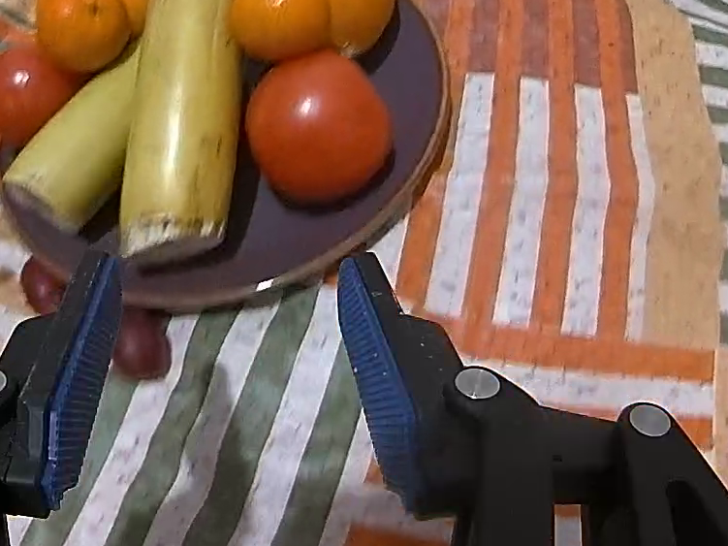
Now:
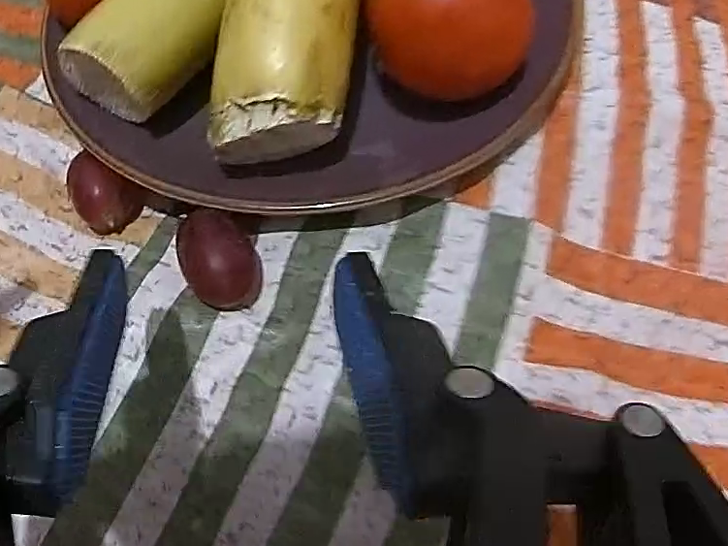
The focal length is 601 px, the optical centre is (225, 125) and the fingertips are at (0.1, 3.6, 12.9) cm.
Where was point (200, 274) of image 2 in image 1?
[121, 355]
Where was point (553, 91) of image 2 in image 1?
[420, 180]
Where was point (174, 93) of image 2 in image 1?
[99, 208]
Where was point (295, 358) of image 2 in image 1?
[195, 418]
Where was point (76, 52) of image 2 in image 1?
[15, 183]
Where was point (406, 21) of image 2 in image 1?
[275, 141]
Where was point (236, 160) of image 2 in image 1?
[147, 262]
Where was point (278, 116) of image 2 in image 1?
[168, 232]
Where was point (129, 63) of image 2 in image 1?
[56, 192]
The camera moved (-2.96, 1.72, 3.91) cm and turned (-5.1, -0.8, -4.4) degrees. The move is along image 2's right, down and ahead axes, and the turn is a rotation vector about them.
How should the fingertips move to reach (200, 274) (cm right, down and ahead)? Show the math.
In image 1: (121, 355)
Lens distortion: too large to triangulate
Estimated depth ≈ 14.4 cm
Right of the camera = (x - centre x) · depth / focal length = (200 - 225) · 14.4 / 601 = -0.6 cm
Down from the camera = (y - centre y) · depth / focal length = (274 - 125) · 14.4 / 601 = 3.6 cm
From the fingertips = (right, down, depth) - fingertips = (-0.6, 3.6, 14.4) - (0.1, 3.6, 12.9) = (-0.7, 0.0, 1.5) cm
Between the fingers? maybe
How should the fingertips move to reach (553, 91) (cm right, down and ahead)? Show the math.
In image 1: (420, 180)
Lens distortion: too large to triangulate
Estimated depth ≈ 15.3 cm
Right of the camera ≈ 9.4 cm
Down from the camera ≈ -1.0 cm
From the fingertips = (right, down, depth) - fingertips = (9.4, -1.0, 15.3) - (0.1, 3.6, 12.9) = (9.3, -4.6, 2.4) cm
Between the fingers? no
